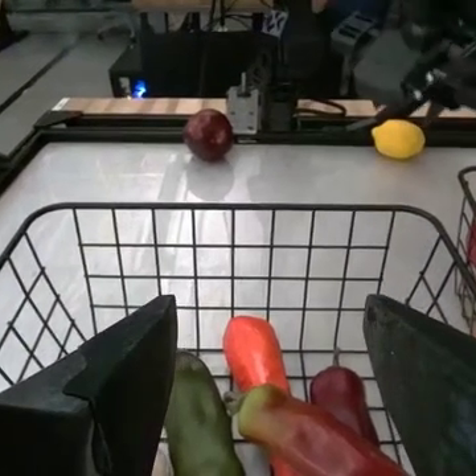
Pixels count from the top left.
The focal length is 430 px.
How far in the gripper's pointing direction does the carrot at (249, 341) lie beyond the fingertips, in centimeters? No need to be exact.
17cm forward.
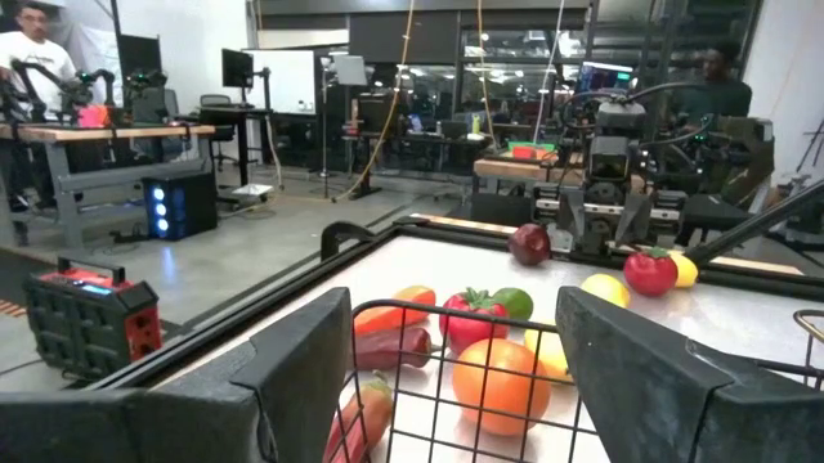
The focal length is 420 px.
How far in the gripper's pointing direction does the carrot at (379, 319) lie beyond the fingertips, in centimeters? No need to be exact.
30cm forward.
